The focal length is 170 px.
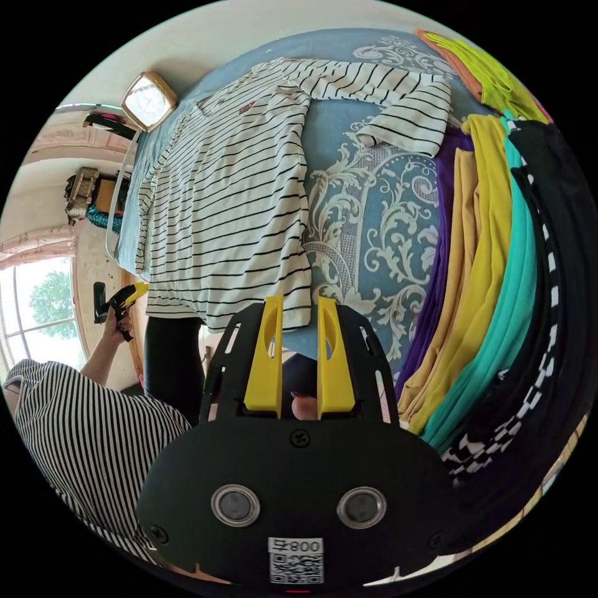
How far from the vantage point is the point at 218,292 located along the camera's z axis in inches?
12.01

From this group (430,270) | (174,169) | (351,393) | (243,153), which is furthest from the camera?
(174,169)

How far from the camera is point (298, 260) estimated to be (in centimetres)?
23.4

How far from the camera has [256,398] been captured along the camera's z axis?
0.061 meters

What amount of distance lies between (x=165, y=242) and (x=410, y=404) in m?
0.648

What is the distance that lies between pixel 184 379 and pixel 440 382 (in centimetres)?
57.9

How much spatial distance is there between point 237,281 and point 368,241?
21.2 centimetres

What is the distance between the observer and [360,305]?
0.214 m

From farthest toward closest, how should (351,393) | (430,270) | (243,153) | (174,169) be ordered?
(174,169) > (243,153) > (430,270) > (351,393)

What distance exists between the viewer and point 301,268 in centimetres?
23.5

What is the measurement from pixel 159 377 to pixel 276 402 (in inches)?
21.39

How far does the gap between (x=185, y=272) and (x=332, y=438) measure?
0.432 meters

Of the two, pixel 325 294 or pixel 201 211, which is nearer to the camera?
pixel 325 294

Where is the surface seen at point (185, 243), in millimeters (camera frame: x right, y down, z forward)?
(-273, -146, 348)

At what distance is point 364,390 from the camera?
6.4 cm

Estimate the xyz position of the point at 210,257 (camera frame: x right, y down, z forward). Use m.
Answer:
(-0.178, -0.093, 0.312)

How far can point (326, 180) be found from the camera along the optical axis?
211mm

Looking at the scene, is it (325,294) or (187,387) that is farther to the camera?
(187,387)

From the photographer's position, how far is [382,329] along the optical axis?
0.671ft

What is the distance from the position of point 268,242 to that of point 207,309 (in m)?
0.194

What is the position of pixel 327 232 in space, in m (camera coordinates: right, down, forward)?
(0.035, -0.098, 0.221)

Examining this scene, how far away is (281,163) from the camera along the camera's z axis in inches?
8.87
